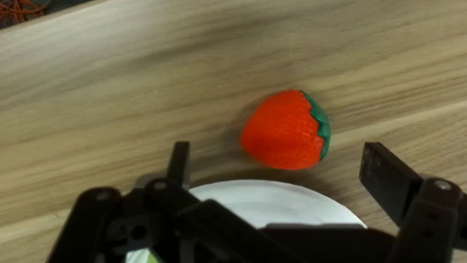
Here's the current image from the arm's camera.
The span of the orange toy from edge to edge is 0.044 meters.
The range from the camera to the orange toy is 0.169 meters.
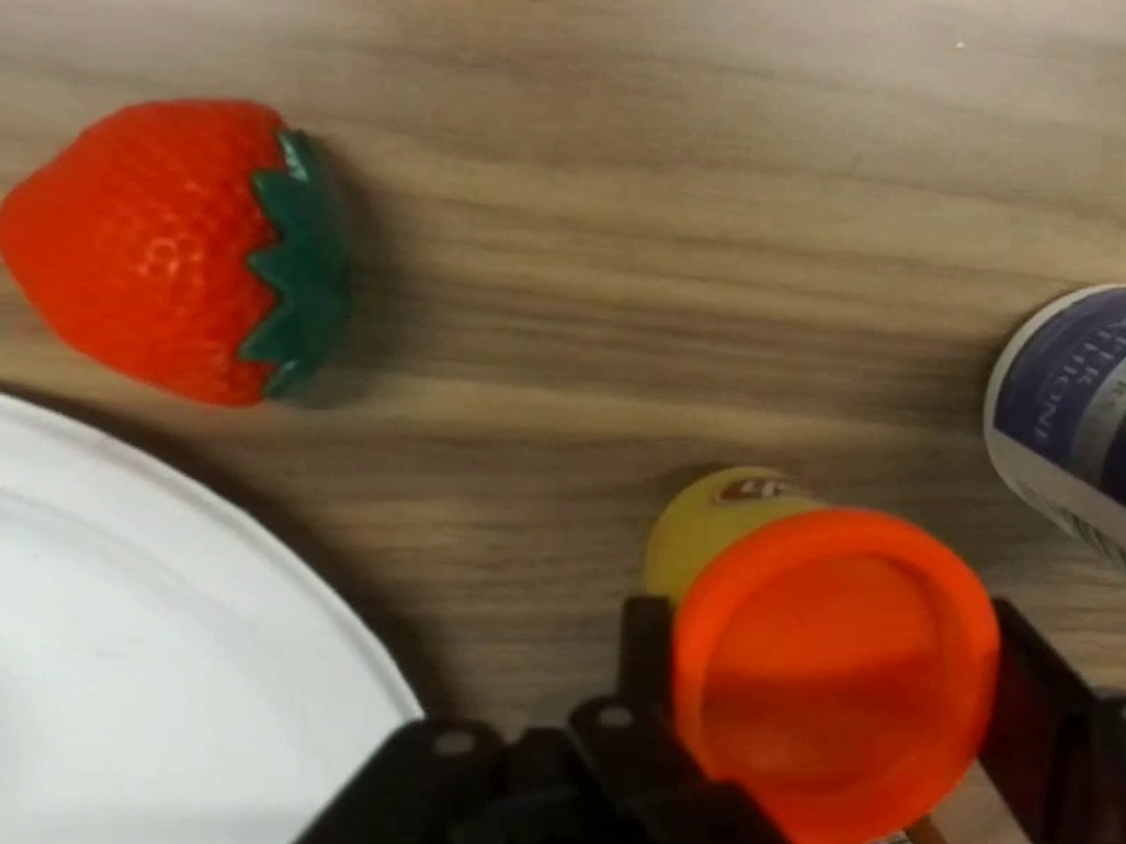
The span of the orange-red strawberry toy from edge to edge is 0.044 meters.
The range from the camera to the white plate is 0.206 meters.
